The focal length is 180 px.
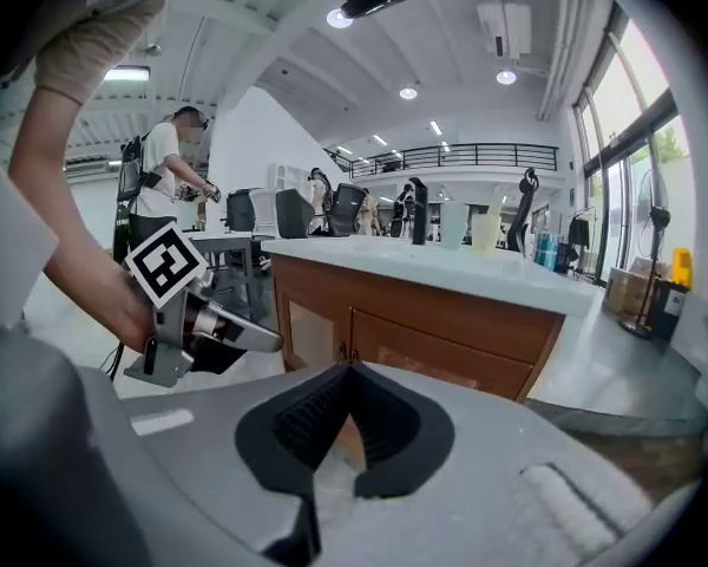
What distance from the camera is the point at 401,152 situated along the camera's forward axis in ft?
18.482

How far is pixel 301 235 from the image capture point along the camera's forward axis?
1407 millimetres

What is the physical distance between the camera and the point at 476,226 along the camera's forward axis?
1.361ft

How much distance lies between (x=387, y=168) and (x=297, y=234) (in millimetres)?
6416

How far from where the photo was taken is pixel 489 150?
3890 mm

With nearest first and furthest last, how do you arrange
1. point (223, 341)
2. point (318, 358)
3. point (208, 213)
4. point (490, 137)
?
point (223, 341) → point (318, 358) → point (208, 213) → point (490, 137)

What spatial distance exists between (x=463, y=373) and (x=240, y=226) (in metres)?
2.597

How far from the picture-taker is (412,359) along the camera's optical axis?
0.259 meters

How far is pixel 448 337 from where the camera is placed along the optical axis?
21.4 centimetres

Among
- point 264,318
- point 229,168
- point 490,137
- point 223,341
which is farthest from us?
point 490,137

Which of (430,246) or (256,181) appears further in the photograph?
(256,181)

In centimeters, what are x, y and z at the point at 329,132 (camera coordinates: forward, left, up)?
(602.6, 98.7, 623.6)

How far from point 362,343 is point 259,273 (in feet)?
5.910

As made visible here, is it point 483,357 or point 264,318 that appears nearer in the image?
point 483,357

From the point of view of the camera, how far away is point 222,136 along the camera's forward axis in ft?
6.262

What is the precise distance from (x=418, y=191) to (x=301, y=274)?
40.5 cm

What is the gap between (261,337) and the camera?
0.182 m

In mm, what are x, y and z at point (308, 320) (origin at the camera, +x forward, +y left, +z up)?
(407, 106, -87)

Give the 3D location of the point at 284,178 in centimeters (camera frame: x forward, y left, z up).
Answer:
(323.9, 143.1, 216.2)

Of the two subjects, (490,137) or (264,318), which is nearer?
(264,318)

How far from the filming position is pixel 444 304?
0.206 m

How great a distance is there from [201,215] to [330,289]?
366.7cm

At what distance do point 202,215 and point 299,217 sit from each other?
264.1cm
